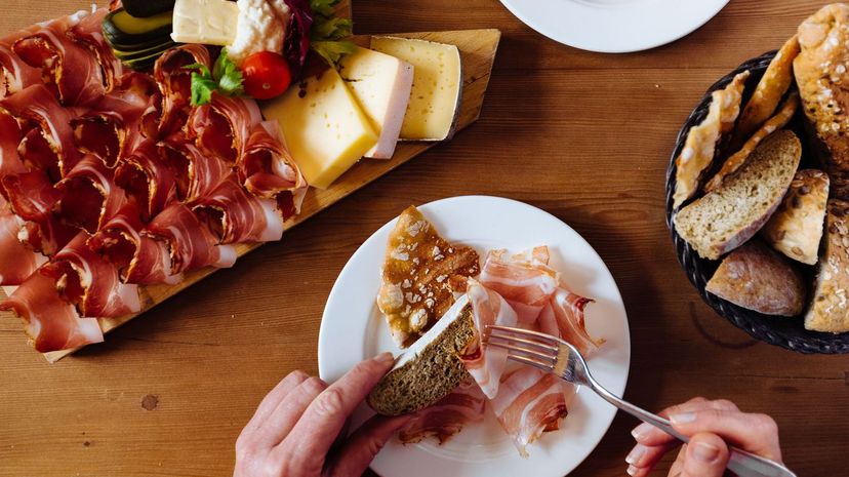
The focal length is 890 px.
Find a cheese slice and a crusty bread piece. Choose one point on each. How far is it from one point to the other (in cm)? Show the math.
Cheese slice: pixel (322, 127), depth ≈ 66.5 cm
Crusty bread piece: pixel (420, 276), depth ≈ 65.3 cm
Offset across the image ≈ 13.3 cm
Depth offset = 66.5 - 65.3 = 1.2 cm
Straight-line distance = sqrt(offset across the image^2 + depth offset^2) = sqrt(13.3^2 + 1.2^2) = 13.4 cm
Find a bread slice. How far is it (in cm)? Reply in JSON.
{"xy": [741, 199], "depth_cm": 58.8}
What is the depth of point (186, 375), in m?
0.698
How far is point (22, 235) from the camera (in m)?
0.668
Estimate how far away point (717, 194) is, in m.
0.595
